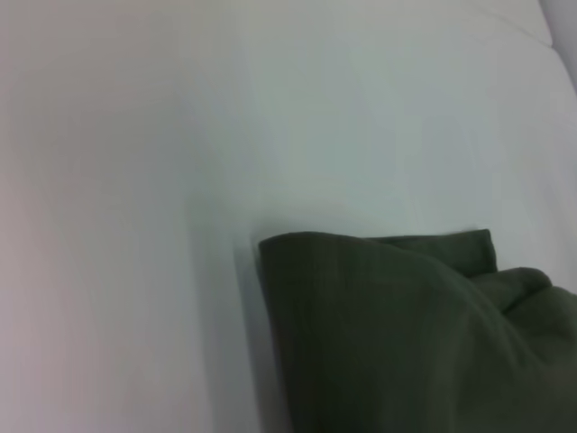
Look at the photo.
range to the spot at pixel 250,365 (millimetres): 201
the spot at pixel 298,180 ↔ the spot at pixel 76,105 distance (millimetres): 106
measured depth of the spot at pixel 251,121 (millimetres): 245
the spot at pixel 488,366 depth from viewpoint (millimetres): 225
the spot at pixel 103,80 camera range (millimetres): 196
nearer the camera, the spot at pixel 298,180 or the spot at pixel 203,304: spot at pixel 203,304
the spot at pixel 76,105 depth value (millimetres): 185
